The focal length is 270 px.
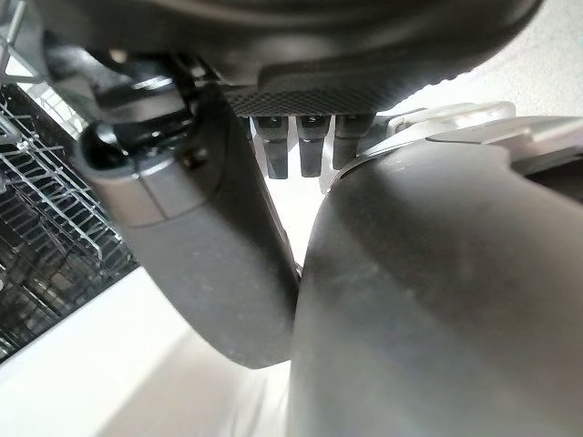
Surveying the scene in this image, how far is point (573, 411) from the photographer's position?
1.37 inches

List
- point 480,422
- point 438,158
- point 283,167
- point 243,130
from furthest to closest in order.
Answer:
point 283,167, point 438,158, point 243,130, point 480,422

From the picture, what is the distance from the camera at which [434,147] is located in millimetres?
114

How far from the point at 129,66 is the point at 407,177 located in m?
0.08

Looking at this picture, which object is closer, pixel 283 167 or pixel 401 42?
pixel 401 42

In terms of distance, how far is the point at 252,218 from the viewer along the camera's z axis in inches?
2.57

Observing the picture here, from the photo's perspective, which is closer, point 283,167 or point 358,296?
point 358,296

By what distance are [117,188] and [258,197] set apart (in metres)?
0.03

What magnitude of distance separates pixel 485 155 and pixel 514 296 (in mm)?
55

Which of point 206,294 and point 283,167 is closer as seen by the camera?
point 206,294

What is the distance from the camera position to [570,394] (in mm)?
37

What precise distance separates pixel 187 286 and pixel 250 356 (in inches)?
1.30

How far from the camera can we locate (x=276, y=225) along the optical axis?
7.4cm

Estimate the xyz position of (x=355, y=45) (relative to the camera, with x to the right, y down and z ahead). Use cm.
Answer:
(1.1, -3.2, 4.9)

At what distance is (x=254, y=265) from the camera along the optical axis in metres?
0.07

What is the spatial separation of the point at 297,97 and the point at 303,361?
63mm

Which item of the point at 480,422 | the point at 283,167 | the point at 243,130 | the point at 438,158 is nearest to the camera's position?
the point at 480,422

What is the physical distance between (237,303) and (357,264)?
0.03 metres

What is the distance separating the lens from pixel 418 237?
0.07 meters

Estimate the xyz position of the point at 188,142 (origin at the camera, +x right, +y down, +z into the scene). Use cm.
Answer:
(-1.9, -1.6, 5.2)

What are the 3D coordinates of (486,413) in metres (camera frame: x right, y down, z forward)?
(0.029, 0.028, 0.041)

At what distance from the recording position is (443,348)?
0.05m

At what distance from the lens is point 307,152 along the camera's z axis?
153 millimetres
